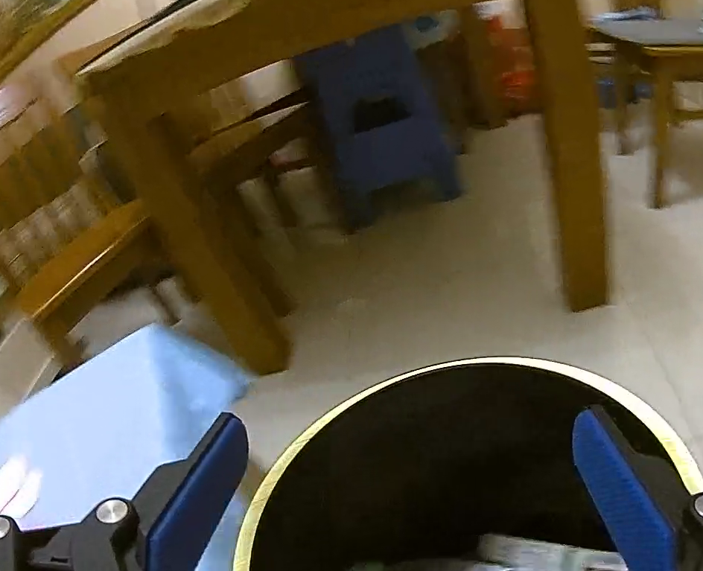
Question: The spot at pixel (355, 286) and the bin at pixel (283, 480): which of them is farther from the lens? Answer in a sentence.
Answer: The spot at pixel (355, 286) is the more distant one.

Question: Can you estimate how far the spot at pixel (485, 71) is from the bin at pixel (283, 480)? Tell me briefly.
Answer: Close to 187 cm.

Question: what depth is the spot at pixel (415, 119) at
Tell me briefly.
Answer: 130 cm from the camera.

